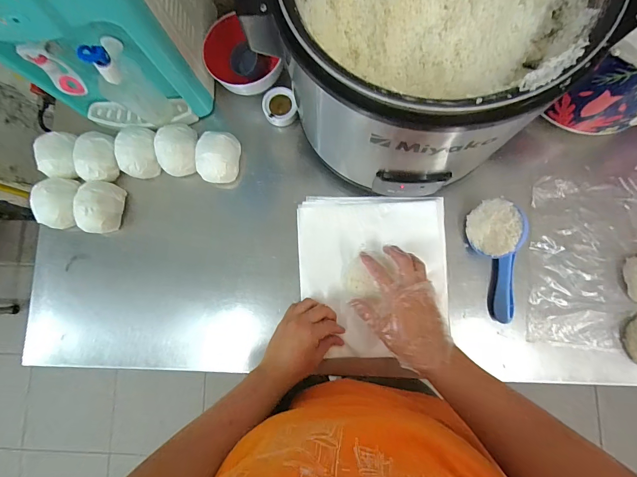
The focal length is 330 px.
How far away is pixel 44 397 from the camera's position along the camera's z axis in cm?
145.5

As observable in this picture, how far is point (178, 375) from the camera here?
63.50 inches

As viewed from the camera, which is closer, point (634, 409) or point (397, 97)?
point (397, 97)

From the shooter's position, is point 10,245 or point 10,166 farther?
point 10,245

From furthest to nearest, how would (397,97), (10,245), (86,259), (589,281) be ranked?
(10,245) > (86,259) > (589,281) > (397,97)

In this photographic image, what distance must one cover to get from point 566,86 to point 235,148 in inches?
19.51

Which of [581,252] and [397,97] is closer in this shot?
[397,97]

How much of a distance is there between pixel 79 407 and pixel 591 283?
6.131 feet

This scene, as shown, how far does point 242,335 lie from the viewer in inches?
24.02

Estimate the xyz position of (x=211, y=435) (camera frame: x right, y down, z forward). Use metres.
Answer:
(-0.134, 0.247, 0.415)

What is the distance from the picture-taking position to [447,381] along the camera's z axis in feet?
1.42

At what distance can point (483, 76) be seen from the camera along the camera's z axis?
0.41 meters

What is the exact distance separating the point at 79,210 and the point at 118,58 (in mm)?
274

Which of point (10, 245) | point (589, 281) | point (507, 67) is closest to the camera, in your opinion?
point (507, 67)

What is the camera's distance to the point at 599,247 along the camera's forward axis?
579 mm

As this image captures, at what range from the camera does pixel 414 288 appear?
48.3cm

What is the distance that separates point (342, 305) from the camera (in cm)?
59.5

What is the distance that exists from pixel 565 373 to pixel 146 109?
2.714 ft

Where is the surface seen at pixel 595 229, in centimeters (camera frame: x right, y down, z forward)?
(48.6, -1.5, 58.3)

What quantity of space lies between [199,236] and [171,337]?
0.20 metres

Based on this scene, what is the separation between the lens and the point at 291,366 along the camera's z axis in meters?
0.48

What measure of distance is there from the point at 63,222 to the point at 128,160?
0.17 m

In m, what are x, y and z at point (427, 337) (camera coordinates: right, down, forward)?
(0.150, 0.136, 0.458)
